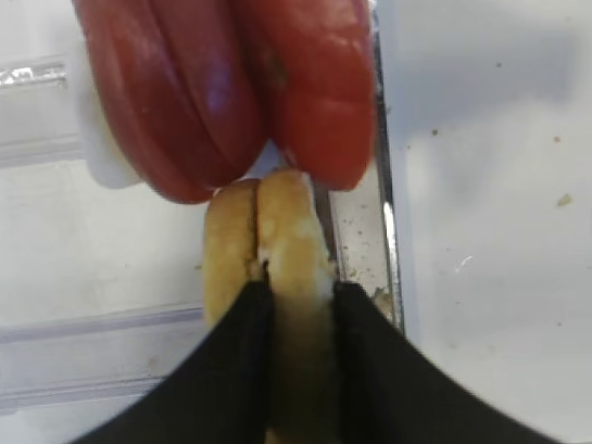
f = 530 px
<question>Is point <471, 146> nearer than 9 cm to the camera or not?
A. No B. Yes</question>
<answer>A. No</answer>
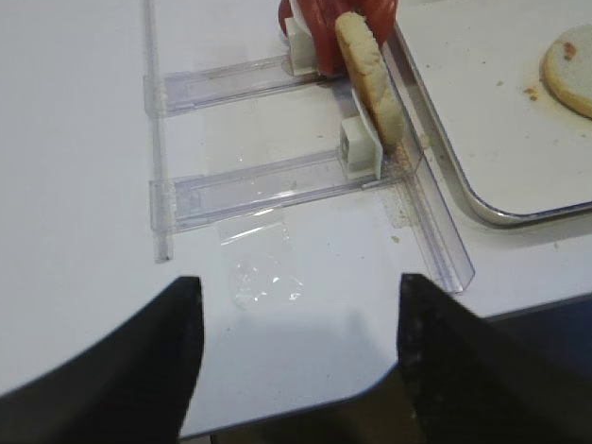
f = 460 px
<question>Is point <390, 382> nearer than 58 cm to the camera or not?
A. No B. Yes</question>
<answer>B. Yes</answer>
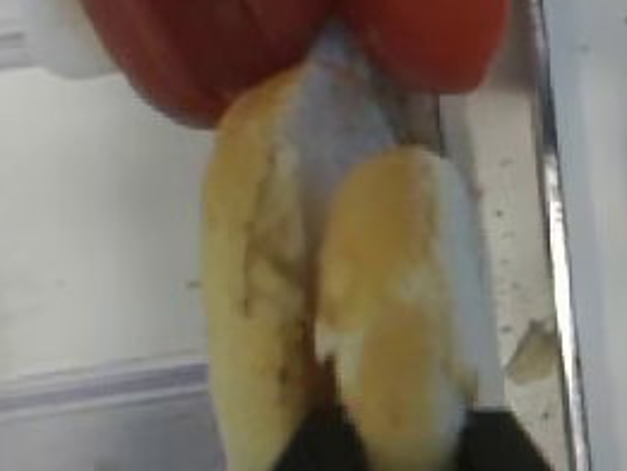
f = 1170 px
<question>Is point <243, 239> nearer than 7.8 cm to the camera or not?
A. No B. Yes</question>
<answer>A. No</answer>
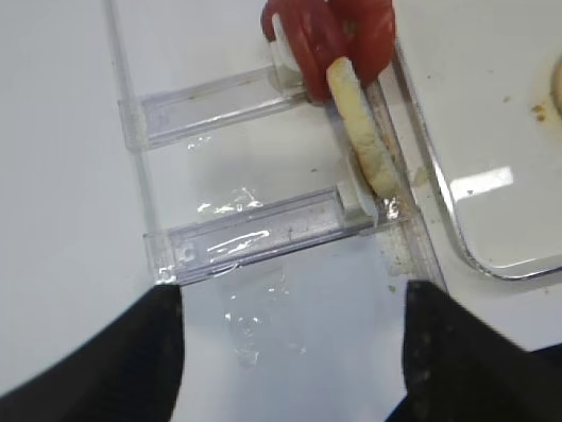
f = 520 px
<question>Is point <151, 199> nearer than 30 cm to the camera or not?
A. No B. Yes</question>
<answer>A. No</answer>
